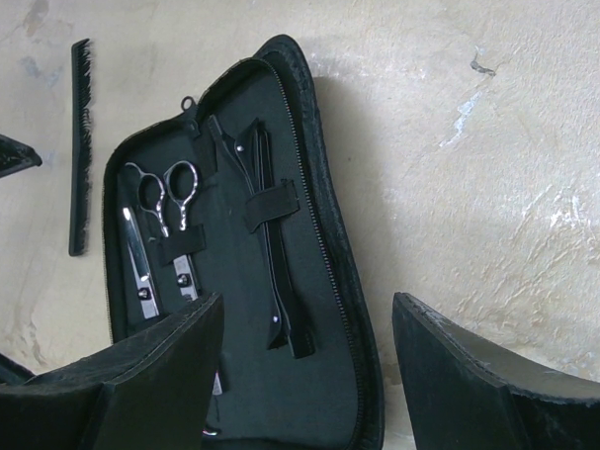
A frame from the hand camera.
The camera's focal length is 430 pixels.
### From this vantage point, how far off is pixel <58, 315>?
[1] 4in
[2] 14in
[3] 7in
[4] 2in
2

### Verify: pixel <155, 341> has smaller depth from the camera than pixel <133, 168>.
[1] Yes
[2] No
1

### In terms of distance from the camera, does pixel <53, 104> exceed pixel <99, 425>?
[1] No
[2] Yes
2

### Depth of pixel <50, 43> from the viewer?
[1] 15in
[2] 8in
1

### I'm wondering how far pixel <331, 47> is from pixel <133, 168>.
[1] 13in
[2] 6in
2

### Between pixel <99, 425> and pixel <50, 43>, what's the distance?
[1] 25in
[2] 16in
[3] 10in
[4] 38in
2

